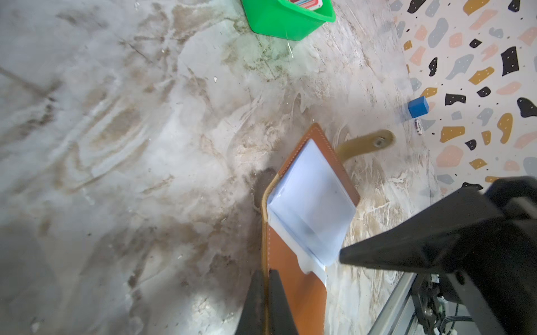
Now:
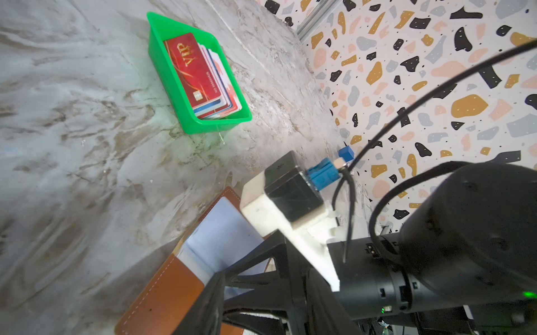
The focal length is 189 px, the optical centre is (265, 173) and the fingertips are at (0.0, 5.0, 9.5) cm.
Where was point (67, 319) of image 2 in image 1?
[129, 217]
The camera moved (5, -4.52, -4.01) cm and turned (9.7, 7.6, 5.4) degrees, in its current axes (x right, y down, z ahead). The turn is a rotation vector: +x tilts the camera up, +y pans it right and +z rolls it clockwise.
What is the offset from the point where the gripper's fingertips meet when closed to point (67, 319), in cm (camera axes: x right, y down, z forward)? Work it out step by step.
In image 1: (129, 217)
Lens distortion: small, but non-square pixels can throw off triangulation
Depth: about 12.4 cm
Right of the camera: about -13.1 cm
Down from the camera: about 9.0 cm
From the fingertips = (right, down, depth) - fingertips = (-13.1, 9.0, 12.4) - (0.0, 5.0, 9.5) = (-13.1, 4.0, 2.9) cm
Would the fingertips close on that exact spot? no
